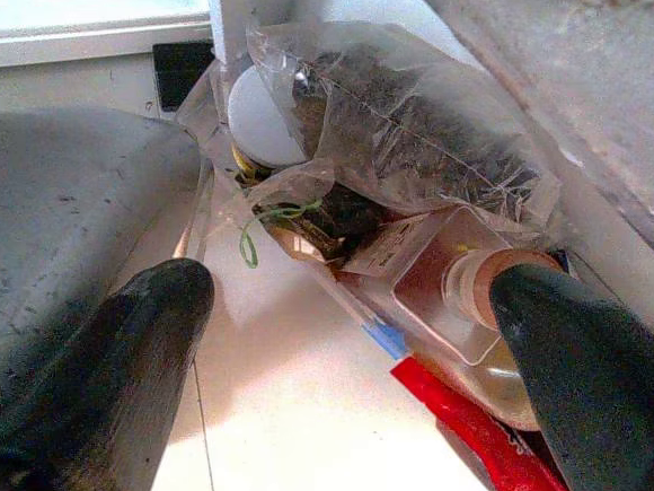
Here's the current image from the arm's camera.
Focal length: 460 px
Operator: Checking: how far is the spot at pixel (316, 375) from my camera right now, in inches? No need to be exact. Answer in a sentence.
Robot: Seen from the camera, the spot at pixel (316, 375) lies at a depth of 21 inches.
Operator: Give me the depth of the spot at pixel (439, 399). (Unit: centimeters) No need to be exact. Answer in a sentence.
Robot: The spot at pixel (439, 399) is at a depth of 32 centimeters.
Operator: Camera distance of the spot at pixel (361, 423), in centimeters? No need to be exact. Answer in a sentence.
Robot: Relative to the camera, the spot at pixel (361, 423) sits at a depth of 53 centimeters.
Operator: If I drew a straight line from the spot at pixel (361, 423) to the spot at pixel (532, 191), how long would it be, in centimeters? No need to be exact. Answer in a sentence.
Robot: The distance of the spot at pixel (361, 423) from the spot at pixel (532, 191) is about 41 centimeters.
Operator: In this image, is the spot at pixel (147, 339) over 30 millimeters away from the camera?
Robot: yes
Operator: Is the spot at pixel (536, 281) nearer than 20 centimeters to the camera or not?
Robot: yes
